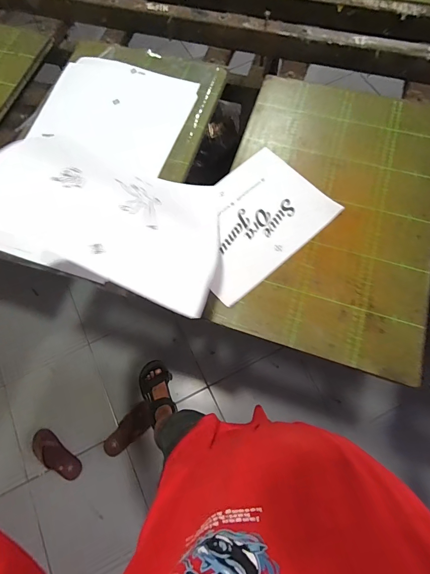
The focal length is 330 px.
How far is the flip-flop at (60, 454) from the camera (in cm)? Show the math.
Endpoints: (34, 434), (77, 478)
Physical size ≈ 24.8 cm
Size in the image = √((77 − 34)² + (478 − 434)²) = 62 px
Depth = focal length × physical size / size in the image = 330 × 24.8 / 62 = 132.0 cm
